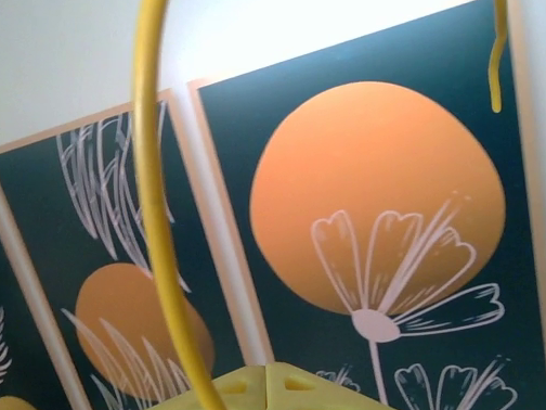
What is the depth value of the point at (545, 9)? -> 38.0cm
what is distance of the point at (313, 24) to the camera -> 43.3cm
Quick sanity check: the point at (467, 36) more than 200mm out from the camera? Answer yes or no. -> yes
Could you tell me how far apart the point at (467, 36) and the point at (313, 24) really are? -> 14.2cm
